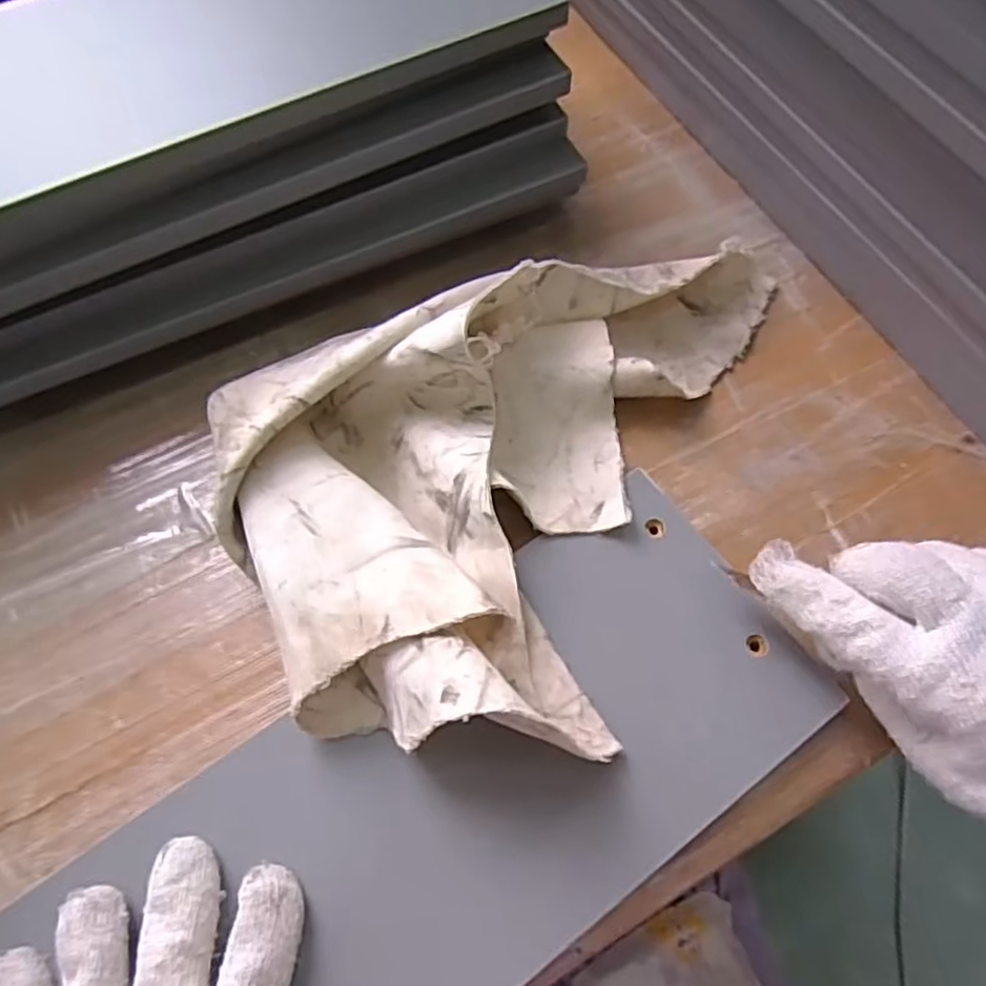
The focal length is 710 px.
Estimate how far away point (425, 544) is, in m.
0.285
